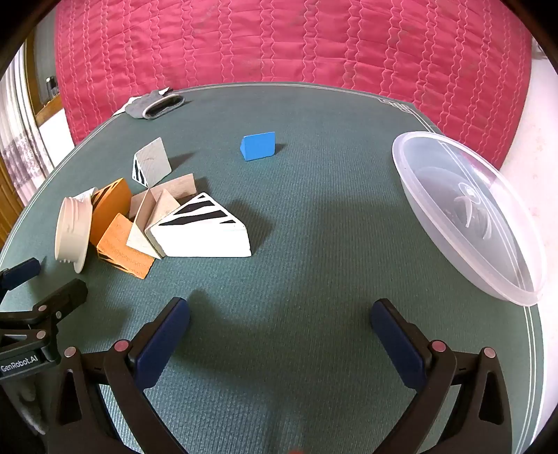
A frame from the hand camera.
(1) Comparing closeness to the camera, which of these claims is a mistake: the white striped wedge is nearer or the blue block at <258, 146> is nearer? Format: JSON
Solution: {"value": "the blue block is nearer"}
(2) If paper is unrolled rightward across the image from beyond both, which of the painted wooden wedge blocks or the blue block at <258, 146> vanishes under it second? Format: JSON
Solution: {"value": "the blue block"}
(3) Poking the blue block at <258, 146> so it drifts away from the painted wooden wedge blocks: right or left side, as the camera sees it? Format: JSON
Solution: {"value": "left"}
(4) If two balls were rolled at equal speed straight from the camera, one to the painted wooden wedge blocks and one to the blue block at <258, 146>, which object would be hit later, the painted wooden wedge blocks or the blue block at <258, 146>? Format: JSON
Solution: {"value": "the blue block"}
